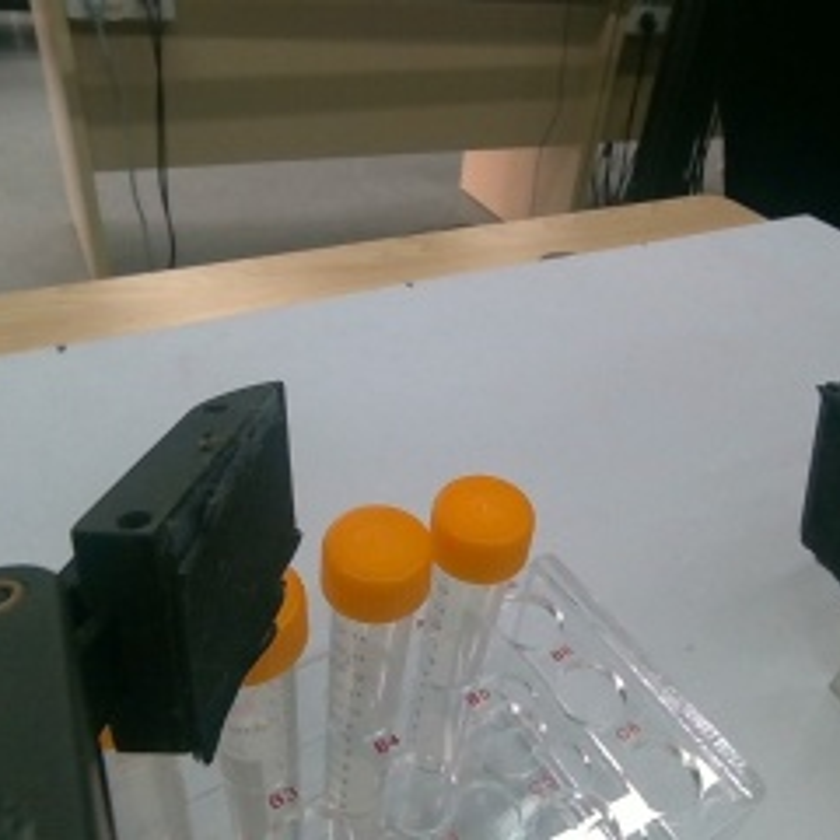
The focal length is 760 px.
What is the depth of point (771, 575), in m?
0.315
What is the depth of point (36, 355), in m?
0.374
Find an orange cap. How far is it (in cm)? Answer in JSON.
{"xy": [481, 512], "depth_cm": 15.1}
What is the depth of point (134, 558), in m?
0.066
